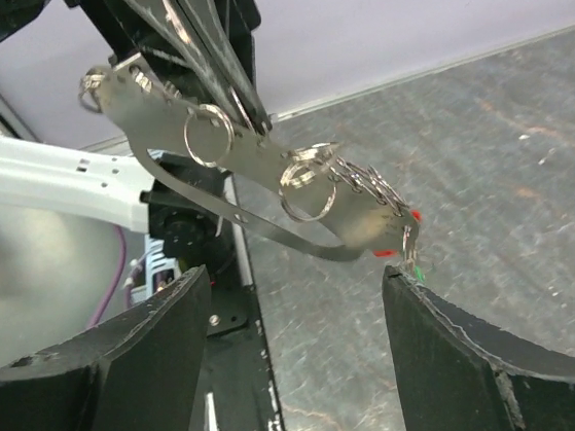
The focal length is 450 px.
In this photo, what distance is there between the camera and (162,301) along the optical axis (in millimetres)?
110

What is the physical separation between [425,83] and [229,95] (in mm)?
576

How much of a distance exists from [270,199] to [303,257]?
4.31 inches

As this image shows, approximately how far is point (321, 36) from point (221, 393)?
0.54 m

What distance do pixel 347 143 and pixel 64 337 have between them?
435mm

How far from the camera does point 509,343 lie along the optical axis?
83 mm

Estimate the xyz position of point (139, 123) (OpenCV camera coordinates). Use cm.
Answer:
(-5.5, -3.4, 16.8)

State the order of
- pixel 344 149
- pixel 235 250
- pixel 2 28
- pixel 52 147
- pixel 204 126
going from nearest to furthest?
1. pixel 204 126
2. pixel 2 28
3. pixel 52 147
4. pixel 235 250
5. pixel 344 149

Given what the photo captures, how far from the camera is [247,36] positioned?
22.0cm

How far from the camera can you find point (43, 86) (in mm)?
665

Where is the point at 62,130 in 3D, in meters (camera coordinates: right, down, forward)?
(-0.359, -0.136, 0.719)

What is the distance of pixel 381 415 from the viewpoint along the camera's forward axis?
0.39m

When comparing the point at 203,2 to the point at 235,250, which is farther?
the point at 235,250

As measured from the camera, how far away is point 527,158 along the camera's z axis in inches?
21.31

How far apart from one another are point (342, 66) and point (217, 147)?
2.043ft

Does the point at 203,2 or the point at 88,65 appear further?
the point at 88,65

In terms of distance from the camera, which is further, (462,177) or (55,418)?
(462,177)

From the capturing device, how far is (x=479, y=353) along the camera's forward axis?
0.249ft

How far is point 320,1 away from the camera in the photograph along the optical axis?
656 mm

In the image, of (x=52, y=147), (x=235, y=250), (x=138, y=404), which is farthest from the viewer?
(x=235, y=250)

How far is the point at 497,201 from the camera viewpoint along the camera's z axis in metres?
0.51

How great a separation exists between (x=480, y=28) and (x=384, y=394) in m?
0.63

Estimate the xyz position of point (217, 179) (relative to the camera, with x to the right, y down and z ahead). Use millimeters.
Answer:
(-71, -37, 460)
